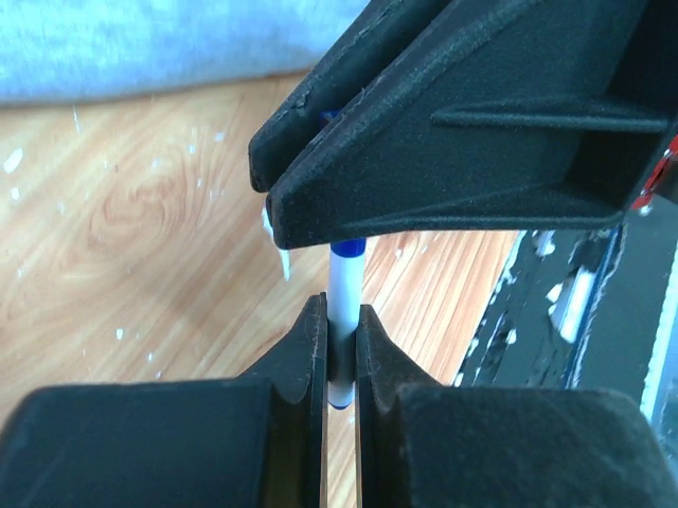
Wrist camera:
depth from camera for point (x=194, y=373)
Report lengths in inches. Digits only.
6.5
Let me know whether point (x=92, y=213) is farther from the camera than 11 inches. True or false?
false
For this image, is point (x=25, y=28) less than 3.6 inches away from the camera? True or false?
false
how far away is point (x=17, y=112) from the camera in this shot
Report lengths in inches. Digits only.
6.4
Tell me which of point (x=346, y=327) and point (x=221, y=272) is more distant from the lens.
point (x=221, y=272)
